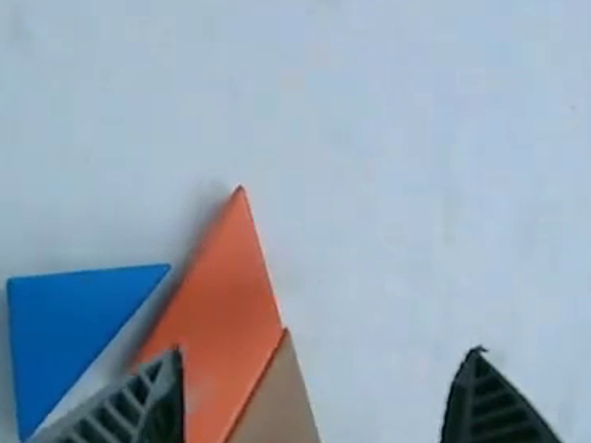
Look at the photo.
<question>Estimate depth: the blue triangle at pixel x=61, y=328. Answer in cm. No need to be exact. Just the number.</question>
<answer>14</answer>
<question>which is deeper the spot at x=116, y=326 or the spot at x=506, y=297</question>
<answer>spot at x=506, y=297</answer>
<question>Guess how far the spot at x=240, y=349 is from the lens. Answer in cm. No need to be exact. Just the number.</question>
<answer>15</answer>
<question>what is distance of the spot at x=204, y=268 to the camera
Answer in cm. No need to be exact. Just the number.</question>
<answer>15</answer>
<question>quick q: the spot at x=187, y=84 under 20 cm from the cam?</question>
<answer>Yes</answer>
<question>Are the camera and the spot at x=489, y=119 separated by more than 10 cm?</question>
<answer>Yes</answer>
<question>For this image, determine the depth of the spot at x=387, y=395. Answer in cm. No need to be exact. Just the number.</question>
<answer>17</answer>
